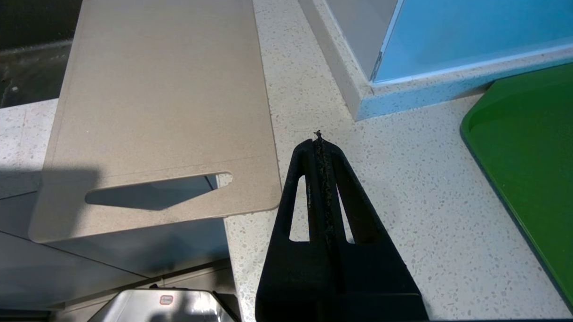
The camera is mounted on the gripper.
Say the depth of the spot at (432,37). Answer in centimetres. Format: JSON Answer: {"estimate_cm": 29.5}
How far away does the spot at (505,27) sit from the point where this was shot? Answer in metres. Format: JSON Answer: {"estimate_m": 0.310}
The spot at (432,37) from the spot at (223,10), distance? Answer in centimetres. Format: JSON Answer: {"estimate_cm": 29.5}
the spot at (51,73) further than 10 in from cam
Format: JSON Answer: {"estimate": true}
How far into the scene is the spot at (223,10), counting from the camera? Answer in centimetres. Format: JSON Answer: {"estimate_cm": 44.5}
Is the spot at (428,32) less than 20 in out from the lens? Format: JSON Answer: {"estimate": true}
